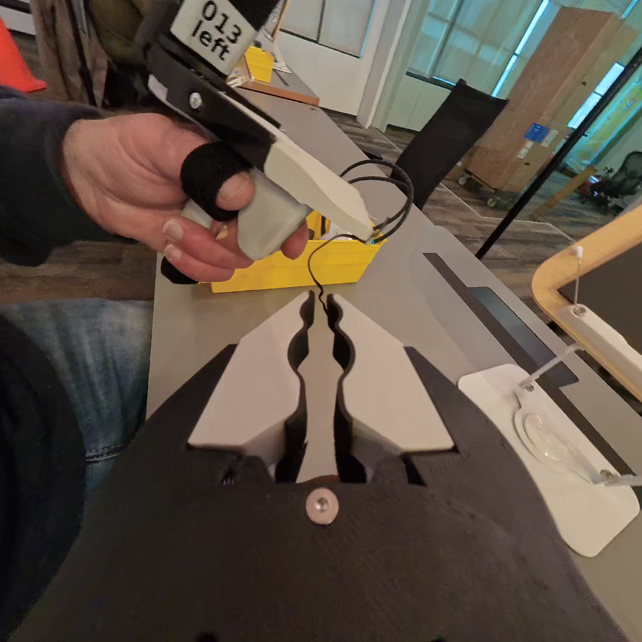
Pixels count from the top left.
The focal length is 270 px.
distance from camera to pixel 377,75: 164.6 in.
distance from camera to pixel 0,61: 82.4 in.
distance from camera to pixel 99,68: 55.6 in.
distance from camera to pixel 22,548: 7.7 in.
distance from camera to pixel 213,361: 3.4 in.
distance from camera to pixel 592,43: 92.1 in.
